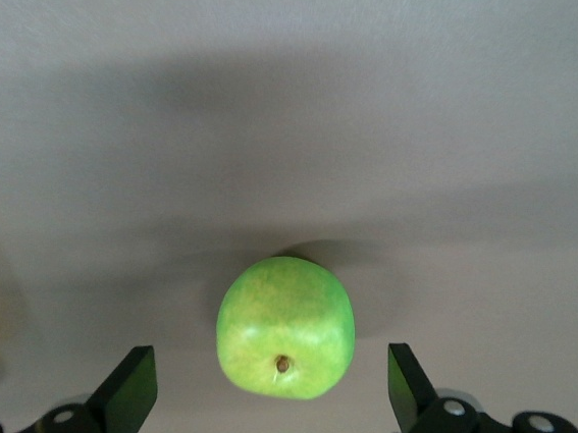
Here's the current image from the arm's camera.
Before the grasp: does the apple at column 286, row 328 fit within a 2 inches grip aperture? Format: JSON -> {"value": false}
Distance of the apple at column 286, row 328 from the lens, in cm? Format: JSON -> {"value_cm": 20.1}
